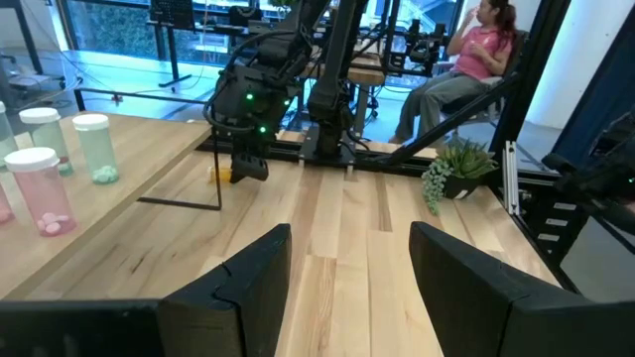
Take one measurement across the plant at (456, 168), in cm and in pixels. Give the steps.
Actual span ≈ 14.4 cm
Opposite edges: (423, 194), (484, 147)
Span in the image = √((484 − 423)² + (194 − 147)²) = 77 px
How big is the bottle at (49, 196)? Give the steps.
Actual span ≈ 6.6 cm
Opposite edges: (26, 149), (67, 231)
Span in the image = √((67 − 26)² + (231 − 149)²) = 92 px
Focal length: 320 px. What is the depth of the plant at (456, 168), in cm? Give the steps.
Depth = focal length × actual span / span in the image = 320 × 14.4 / 77 = 59.8 cm
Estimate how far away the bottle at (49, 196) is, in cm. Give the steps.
Depth = focal length × actual span / span in the image = 320 × 6.6 / 92 = 23.0 cm
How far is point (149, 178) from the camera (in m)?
0.33
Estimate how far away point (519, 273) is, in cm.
6.9
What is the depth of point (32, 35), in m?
3.40
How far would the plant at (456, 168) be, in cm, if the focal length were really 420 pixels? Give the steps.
Depth = focal length × actual span / span in the image = 420 × 14.4 / 77 = 78.5 cm
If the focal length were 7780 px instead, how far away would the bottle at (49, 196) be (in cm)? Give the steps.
Depth = focal length × actual span / span in the image = 7780 × 6.6 / 92 = 558.1 cm
